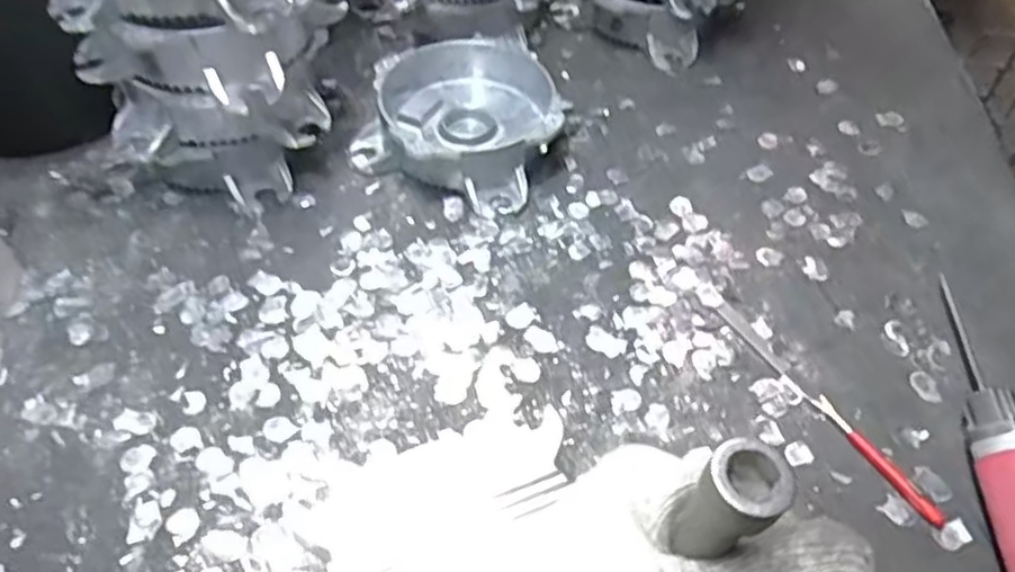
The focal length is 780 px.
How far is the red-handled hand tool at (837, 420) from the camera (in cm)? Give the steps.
Edges: (717, 306), (943, 525)
Real span parallel to the image plane ≈ 17.6 cm
Span in the image = √((943 − 717)² + (525 − 306)²) = 315 px
Depth = focal length × real span ÷ span in the image = 780 × 17.6 ÷ 315 = 43.6 cm
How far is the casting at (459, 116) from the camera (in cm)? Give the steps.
Edges: (358, 133), (562, 131)
Real span parallel to the image plane ≈ 14.6 cm
Span in the image = √((562 − 358)² + (133 − 131)²) = 204 px
Depth = focal length × real span ÷ span in the image = 780 × 14.6 ÷ 204 = 55.8 cm
